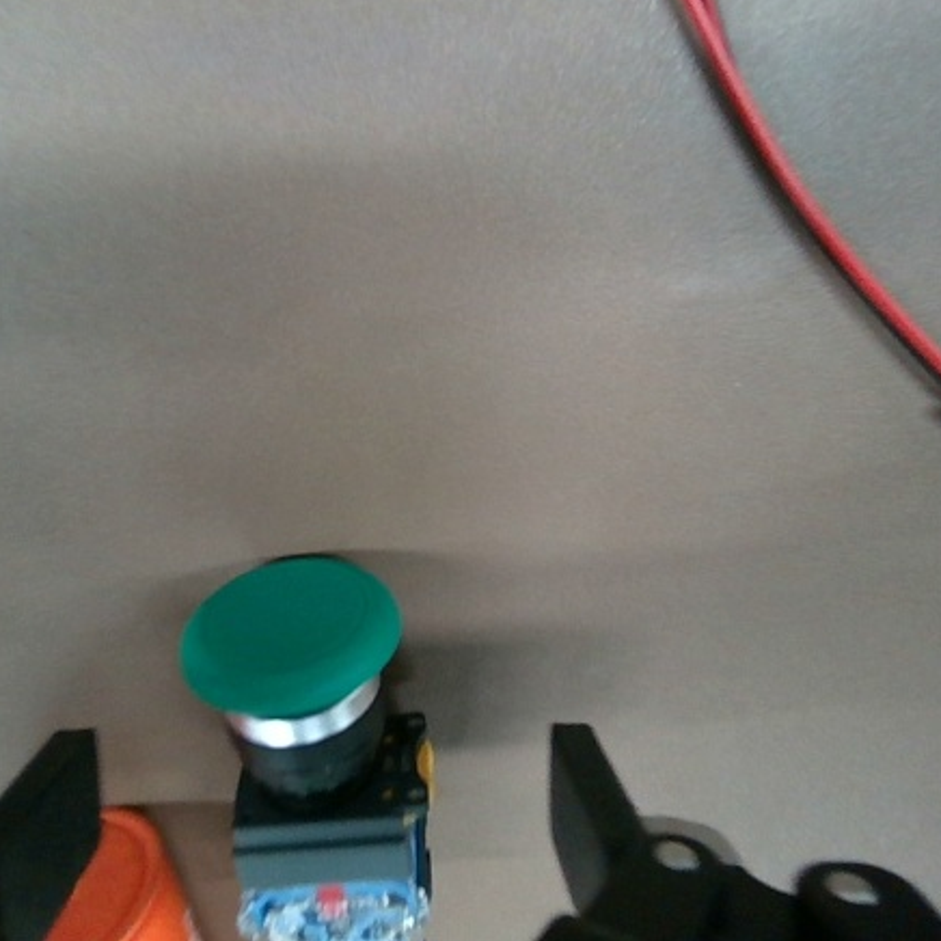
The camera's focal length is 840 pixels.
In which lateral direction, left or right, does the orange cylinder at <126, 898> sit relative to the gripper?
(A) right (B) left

(B)

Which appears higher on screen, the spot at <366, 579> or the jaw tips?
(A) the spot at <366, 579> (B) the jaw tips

(A)

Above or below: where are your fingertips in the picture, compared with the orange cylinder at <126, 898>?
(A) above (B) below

(A)

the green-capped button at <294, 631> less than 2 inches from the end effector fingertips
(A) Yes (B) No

(A)

